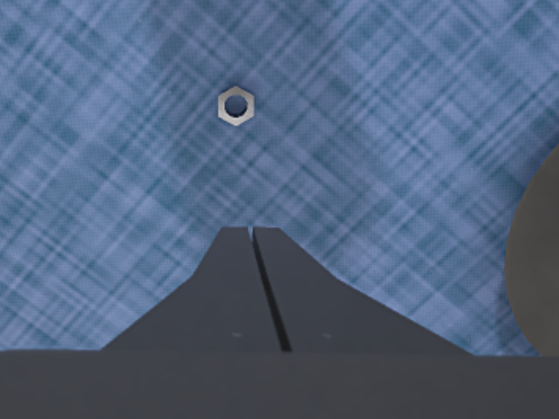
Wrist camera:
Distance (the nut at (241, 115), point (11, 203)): 122mm
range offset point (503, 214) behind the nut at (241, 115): 40mm
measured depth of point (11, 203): 257mm
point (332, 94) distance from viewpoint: 253mm
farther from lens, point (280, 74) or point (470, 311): Point (470, 311)
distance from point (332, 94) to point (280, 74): 26mm
